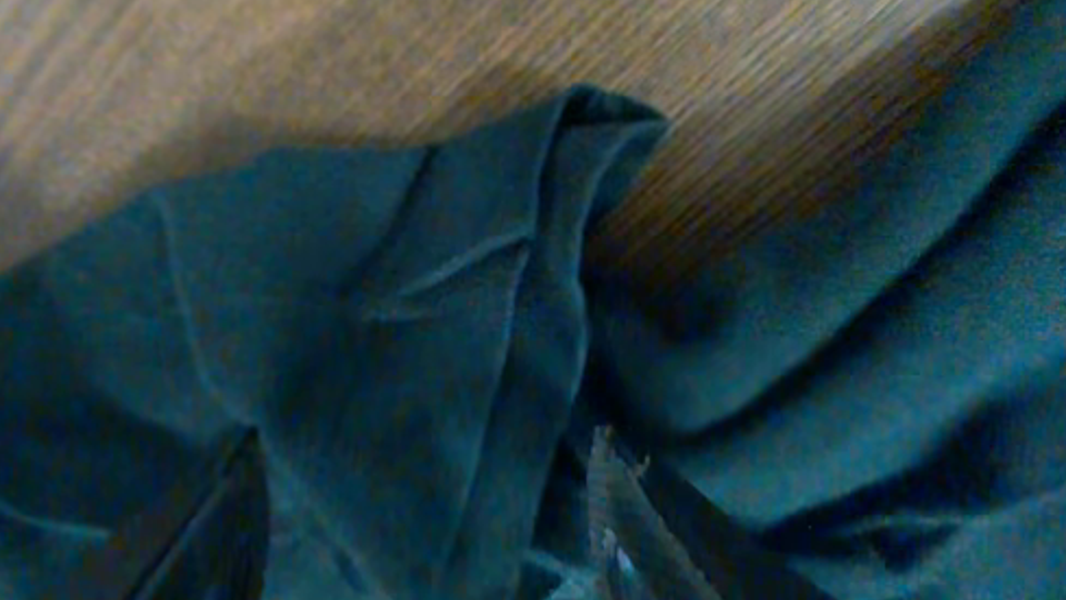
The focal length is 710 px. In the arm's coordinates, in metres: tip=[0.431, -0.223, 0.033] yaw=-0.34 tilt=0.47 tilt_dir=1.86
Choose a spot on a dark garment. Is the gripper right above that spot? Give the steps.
Dark garment: pixel (336, 300)
Spot straight below the gripper: (447, 431)
Error right in the image ≈ -0.022 m
Error up in the image ≈ 0.017 m
Image right, in the arm's axes = (cos(yaw), sin(yaw)) = (cos(-0.34), sin(-0.34)) = (0.943, -0.333)
Image up, in the arm's axes = (-sin(yaw), cos(yaw)) = (0.333, 0.943)
Move = error right × image right + error up × image up = -0.022 × (0.943, -0.333) + 0.017 × (0.333, 0.943) = (-0.015, 0.023) m
New position = tip + move = (0.431, -0.223) + (-0.015, 0.023) = (0.416, -0.200) m
Length of the move = √((-0.015)² + 0.023²) = 0.027 m
Lined up (within 0.02 m)? 0.027 ≥ 0.02, so no
